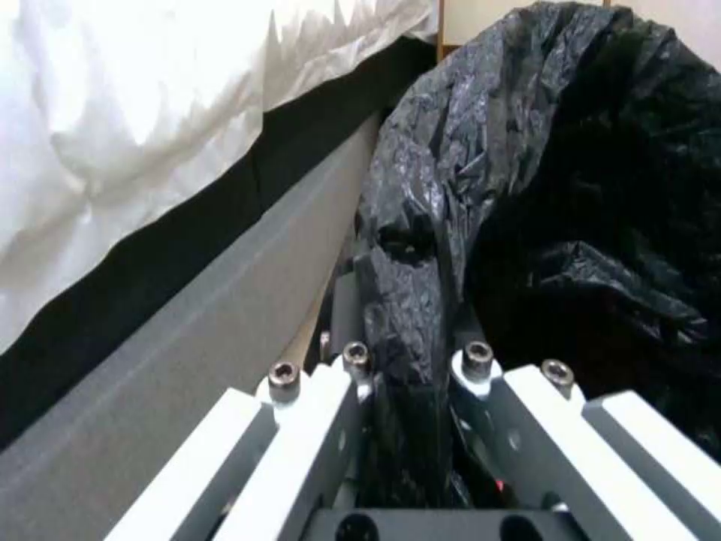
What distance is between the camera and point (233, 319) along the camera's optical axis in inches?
19.30

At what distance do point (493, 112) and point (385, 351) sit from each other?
0.068 m

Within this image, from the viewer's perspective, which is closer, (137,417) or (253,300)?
(137,417)

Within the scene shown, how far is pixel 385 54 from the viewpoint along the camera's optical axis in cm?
89.4

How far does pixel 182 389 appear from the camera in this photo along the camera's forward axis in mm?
429

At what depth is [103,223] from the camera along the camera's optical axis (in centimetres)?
32.4

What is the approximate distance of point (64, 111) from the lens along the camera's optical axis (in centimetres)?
27.2

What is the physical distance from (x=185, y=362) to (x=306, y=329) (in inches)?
10.81

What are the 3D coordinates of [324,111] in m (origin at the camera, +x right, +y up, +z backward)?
(-0.064, 0.216, -0.667)

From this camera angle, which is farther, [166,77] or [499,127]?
[166,77]

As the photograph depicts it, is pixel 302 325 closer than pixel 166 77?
No

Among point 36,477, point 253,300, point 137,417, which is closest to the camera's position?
point 36,477

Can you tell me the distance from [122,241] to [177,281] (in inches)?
3.01

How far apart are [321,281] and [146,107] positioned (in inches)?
17.42

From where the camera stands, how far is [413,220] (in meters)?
0.106

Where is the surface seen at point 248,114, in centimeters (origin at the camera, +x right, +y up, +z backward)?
(-13.0, 13.7, -43.0)

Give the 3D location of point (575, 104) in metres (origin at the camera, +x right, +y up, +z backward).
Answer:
(0.091, 0.052, -0.154)

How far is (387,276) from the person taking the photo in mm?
105

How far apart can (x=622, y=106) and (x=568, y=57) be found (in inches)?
1.69

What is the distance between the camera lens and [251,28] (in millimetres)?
404

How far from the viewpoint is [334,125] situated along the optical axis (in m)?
0.717

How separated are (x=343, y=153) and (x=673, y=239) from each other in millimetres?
637

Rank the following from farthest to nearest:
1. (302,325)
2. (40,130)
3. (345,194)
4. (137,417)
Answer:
(345,194) → (302,325) → (137,417) → (40,130)
